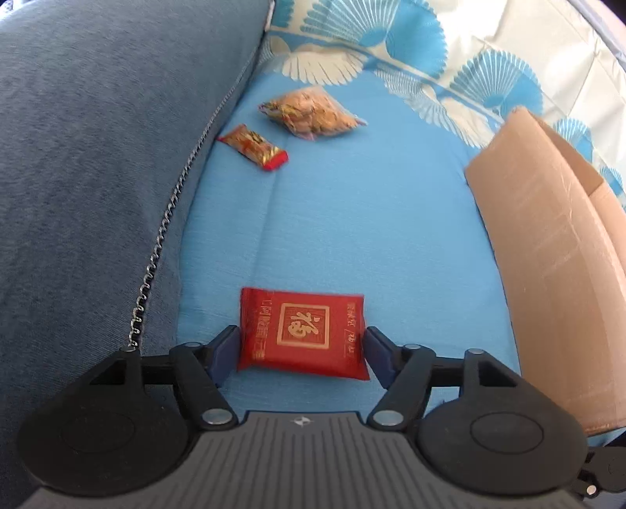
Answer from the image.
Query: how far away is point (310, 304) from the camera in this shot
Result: 15.2 centimetres
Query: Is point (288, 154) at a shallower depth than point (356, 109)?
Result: yes
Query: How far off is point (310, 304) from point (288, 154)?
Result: 16.6 centimetres
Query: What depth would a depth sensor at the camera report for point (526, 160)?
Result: 22.5 centimetres
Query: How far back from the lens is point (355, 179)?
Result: 26.6 centimetres
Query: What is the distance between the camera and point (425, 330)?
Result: 20.2 centimetres
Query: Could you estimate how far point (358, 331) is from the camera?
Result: 14.7 centimetres
